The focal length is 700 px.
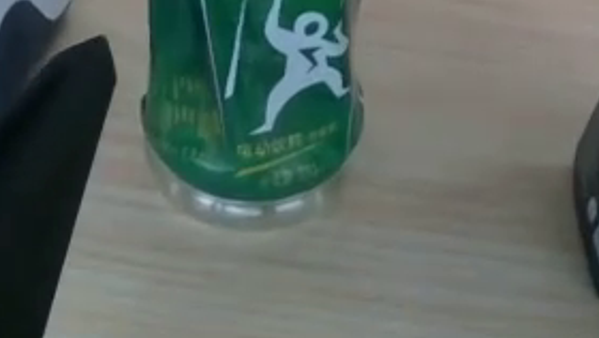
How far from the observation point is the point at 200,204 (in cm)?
22.9

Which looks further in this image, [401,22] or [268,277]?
[401,22]

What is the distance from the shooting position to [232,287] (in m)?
0.217

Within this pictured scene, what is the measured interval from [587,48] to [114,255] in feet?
0.727

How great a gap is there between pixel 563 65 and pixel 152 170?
0.181 m

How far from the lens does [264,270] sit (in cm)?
22.1

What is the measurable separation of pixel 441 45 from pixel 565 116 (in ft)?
0.199

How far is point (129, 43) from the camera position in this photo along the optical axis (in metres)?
0.284

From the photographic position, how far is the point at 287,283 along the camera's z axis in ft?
0.717

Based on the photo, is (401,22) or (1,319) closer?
(1,319)

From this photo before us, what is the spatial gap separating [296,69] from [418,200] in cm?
8.4

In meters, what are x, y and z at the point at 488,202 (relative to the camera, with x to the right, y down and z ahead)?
(0.067, 0.011, 0.246)

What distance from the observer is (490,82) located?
28.8 cm

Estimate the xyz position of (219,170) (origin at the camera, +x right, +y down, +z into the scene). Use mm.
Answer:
(-22, 0, 201)

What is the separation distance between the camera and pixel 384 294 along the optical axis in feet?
0.718

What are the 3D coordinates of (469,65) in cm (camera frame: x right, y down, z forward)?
(7.3, -4.4, 29.4)

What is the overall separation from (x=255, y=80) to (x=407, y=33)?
14.5cm

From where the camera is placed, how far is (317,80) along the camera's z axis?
18.6 centimetres

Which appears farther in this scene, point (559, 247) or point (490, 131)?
point (490, 131)

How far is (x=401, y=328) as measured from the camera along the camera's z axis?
0.695ft

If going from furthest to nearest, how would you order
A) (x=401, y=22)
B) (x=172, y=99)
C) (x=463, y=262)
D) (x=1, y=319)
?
(x=401, y=22) → (x=463, y=262) → (x=172, y=99) → (x=1, y=319)

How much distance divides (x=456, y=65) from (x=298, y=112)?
0.413 ft

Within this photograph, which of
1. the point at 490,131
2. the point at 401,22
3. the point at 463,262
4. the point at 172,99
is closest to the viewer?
the point at 172,99
